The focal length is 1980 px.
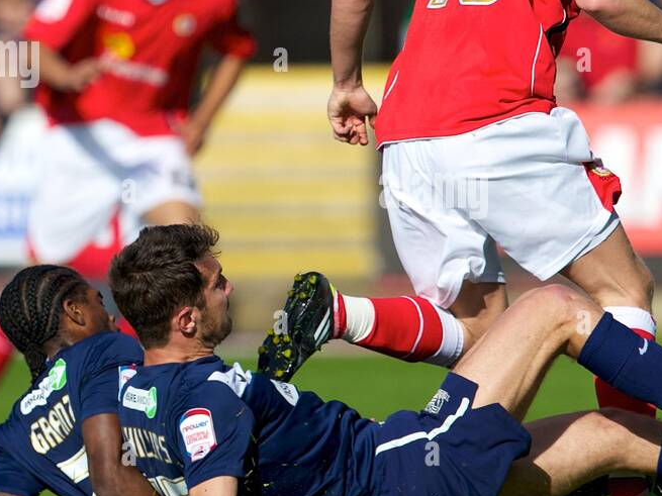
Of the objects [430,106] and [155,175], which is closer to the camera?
[430,106]

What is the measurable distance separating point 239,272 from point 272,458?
11976mm

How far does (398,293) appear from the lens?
1559 centimetres

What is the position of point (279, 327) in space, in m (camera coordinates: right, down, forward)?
(-0.15, 0.24, 5.92)

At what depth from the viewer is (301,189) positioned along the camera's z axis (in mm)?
17488

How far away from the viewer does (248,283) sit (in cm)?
1697

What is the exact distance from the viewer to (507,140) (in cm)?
611

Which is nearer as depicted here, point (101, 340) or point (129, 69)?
point (101, 340)

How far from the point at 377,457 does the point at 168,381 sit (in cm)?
61

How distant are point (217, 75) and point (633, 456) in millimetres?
4591

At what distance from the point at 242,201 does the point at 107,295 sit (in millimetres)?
5374

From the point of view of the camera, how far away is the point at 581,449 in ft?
18.4

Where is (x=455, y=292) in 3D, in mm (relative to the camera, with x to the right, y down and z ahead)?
(406, 145, 6465)

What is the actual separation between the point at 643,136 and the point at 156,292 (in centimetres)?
1076

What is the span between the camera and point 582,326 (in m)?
5.58

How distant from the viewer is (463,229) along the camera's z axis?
6330 millimetres

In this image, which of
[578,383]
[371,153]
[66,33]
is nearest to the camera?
[66,33]

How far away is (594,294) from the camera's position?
619 cm

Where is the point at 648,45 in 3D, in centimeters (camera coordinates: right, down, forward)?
(259, -165, 1605)

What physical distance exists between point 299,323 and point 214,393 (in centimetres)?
75

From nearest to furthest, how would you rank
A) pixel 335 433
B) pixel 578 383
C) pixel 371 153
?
pixel 335 433 → pixel 578 383 → pixel 371 153

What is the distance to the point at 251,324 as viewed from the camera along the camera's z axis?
16575mm

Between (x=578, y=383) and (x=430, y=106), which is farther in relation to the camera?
(x=578, y=383)
